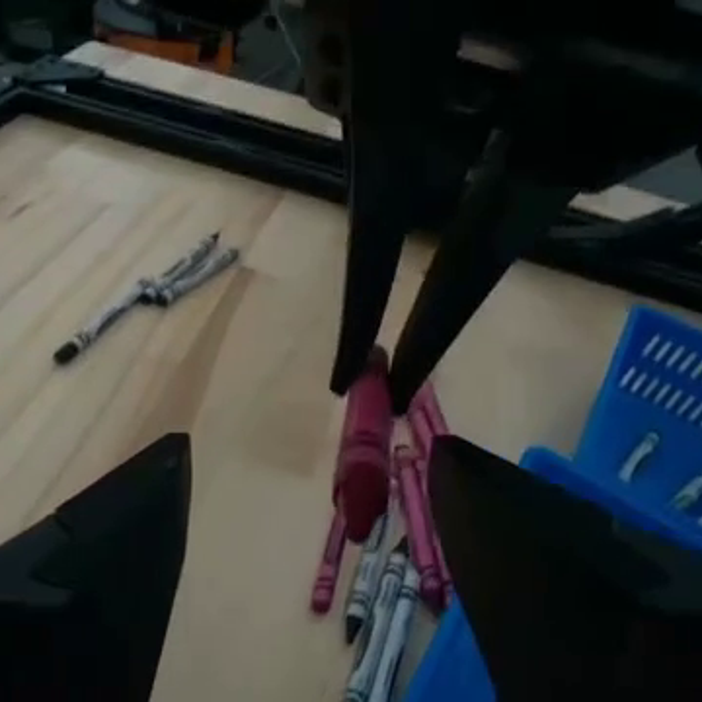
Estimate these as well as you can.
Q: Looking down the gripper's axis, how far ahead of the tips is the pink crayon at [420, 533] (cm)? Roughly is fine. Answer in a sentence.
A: The axial distance from the jaws to the pink crayon at [420, 533] is 16 cm.
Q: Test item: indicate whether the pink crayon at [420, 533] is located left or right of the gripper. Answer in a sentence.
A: To bring the tool in line with the pink crayon at [420, 533], nudge it right.
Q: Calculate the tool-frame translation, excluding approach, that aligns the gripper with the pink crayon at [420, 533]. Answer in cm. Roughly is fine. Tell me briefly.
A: Move 7 cm right and 13 cm down.
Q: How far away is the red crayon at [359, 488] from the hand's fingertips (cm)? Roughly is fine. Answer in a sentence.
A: Measured from the fingertips, the red crayon at [359, 488] is 1 cm away.
